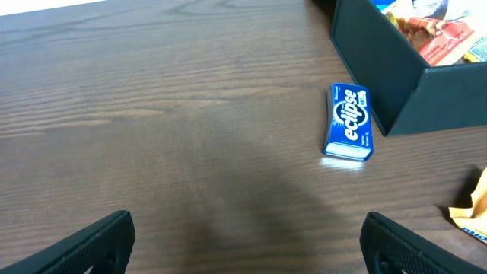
What advance is still needed to bring the fingertips level with the box at (x=428, y=98)? Give it in centimetres. Just the number.
Answer: 12.0
Give me the fingertip distance to the small blue packet at (x=348, y=141). Give it in centimetres. Just the number.
Answer: 14.8
In the wrist camera image, does the gripper need to move up or down to point straight at the box at (x=428, y=98)?
Answer: up
What is the lateral distance, with direction, from the gripper tips to the box at (x=428, y=98)? Give it in centimetres. Just the number. Count right as positive.
Answer: 14.8
